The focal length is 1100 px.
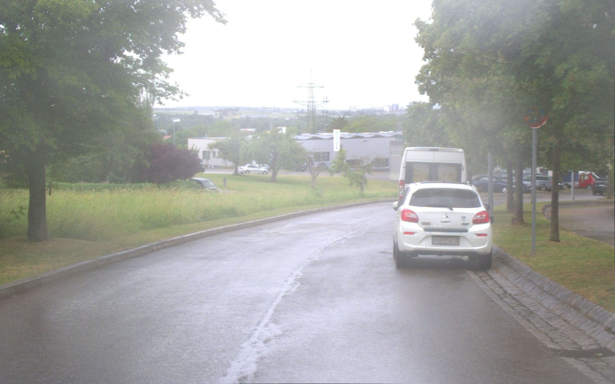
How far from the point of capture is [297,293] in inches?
580

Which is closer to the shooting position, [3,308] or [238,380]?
[238,380]

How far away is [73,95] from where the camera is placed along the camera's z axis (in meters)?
18.3

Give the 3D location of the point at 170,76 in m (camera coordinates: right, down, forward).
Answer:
(-2.95, -2.43, 23.95)

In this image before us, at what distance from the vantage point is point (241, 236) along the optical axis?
28.0 metres

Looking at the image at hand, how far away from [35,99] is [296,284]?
252 inches

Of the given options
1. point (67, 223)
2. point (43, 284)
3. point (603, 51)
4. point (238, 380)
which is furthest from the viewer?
point (67, 223)

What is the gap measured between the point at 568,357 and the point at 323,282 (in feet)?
22.7

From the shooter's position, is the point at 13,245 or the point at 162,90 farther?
the point at 162,90

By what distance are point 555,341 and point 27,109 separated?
10084mm

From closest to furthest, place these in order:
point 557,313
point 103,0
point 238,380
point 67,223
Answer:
point 238,380, point 557,313, point 103,0, point 67,223

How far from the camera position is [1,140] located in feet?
67.0

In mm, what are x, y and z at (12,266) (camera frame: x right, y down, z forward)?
(-4423, 1184, 16606)

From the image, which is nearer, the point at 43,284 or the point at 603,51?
the point at 603,51

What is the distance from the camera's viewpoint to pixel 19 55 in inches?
628

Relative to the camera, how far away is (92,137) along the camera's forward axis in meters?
20.3

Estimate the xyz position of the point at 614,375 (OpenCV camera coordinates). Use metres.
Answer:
(2.47, 1.49, 8.76)

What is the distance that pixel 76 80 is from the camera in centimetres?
1732

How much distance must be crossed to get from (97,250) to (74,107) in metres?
2.65

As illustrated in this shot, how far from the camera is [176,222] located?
28.2 meters

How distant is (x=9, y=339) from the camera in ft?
34.2

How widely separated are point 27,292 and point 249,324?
372cm

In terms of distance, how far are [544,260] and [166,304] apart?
7.17m
